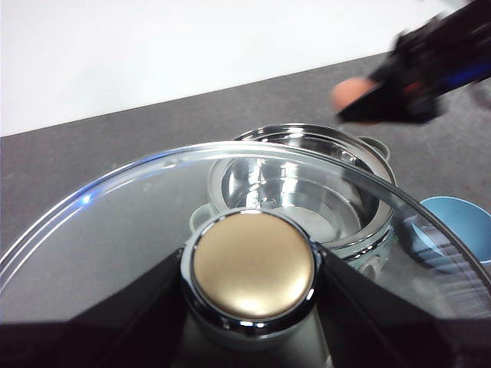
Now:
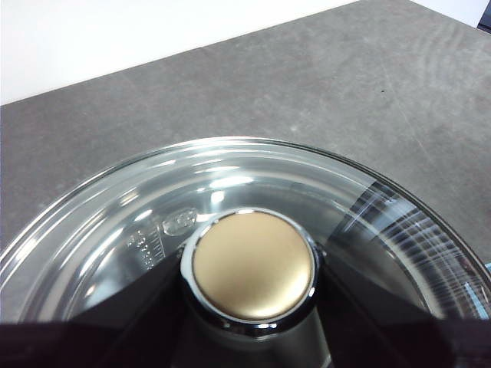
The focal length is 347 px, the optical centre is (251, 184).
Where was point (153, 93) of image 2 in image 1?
[251, 101]
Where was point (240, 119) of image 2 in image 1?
[305, 120]
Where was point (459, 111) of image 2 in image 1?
[465, 127]
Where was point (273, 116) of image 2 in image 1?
[328, 120]
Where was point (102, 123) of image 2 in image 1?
[220, 116]
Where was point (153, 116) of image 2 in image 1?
[250, 114]
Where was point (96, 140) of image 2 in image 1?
[216, 125]
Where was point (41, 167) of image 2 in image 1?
[186, 136]
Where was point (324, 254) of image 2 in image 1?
on the gripper
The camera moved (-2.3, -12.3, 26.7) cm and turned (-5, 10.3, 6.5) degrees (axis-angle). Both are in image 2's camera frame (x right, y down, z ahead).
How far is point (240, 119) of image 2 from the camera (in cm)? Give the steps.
Same point in image 1: (305, 120)
Lens distortion: small
With the camera's turn undone = (305, 120) rotated by (5, -10.3, -6.5) degrees = (233, 87)
Shift in y = 87 - 119 = -32 px
Pixels from centre = 87 - 184 = -97 px
Depth = (focal length · move down - pixels from centre · move ahead) / shift = (347 · (-12.3) - (-97) · 26.7) / (-32) = (-4268.1 - (-2589.9)) / (-32) = -1678.2 / (-32) = 52.4 cm
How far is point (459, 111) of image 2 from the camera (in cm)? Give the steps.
Same point in image 1: (465, 127)
Lens distortion: small
With the camera's turn undone = (465, 127) rotated by (5, -10.3, -6.5) degrees = (381, 83)
Shift in x = 381 - 459 = -78 px
Pixels from centre = 381 - 251 = 130 px
Depth = (focal length · move right - pixels from centre · move ahead) / shift = (347 · (-2.3) - 130 · 26.7) / (-78) = (-798.1 - 3471) / (-78) = -4269.1 / (-78) = 54.7 cm
